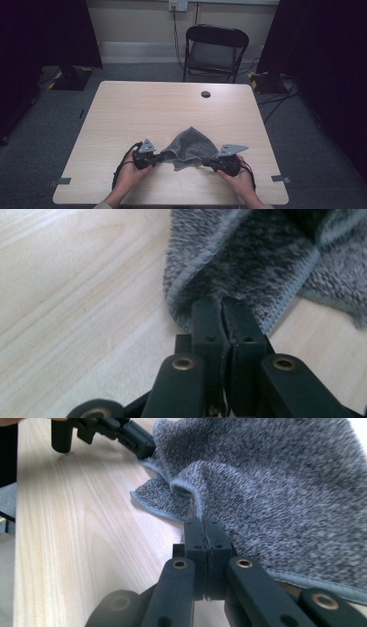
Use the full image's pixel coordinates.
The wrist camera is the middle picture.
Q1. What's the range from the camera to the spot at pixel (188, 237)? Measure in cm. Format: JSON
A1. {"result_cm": 11.5}

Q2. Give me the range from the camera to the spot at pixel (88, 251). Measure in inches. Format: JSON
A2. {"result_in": 5.4}

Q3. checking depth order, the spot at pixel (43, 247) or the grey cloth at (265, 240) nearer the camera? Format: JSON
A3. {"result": "grey cloth at (265, 240)"}

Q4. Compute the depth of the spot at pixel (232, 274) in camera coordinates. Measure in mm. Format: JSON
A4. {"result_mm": 108}

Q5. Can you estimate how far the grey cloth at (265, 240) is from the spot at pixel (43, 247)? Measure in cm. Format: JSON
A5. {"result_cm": 10.6}

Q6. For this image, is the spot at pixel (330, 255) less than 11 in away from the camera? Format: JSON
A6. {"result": true}

